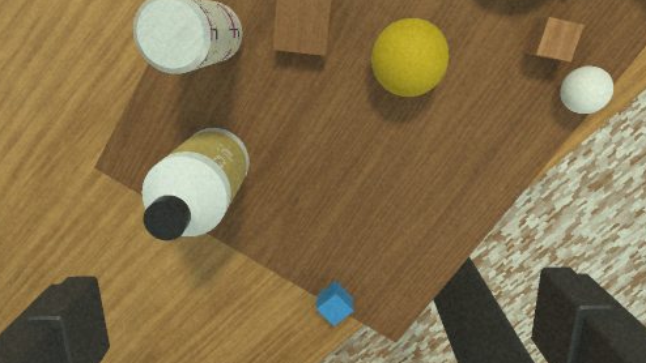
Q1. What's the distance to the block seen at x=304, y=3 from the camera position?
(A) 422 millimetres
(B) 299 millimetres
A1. A

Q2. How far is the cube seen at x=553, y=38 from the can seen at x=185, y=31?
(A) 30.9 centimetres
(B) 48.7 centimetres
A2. A

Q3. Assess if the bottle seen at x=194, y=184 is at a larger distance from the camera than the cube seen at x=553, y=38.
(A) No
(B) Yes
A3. A

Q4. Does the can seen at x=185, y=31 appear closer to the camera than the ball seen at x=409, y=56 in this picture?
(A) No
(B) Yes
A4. B

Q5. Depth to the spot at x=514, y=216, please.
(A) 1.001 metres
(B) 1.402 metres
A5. B

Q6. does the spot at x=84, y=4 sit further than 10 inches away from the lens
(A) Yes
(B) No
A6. A

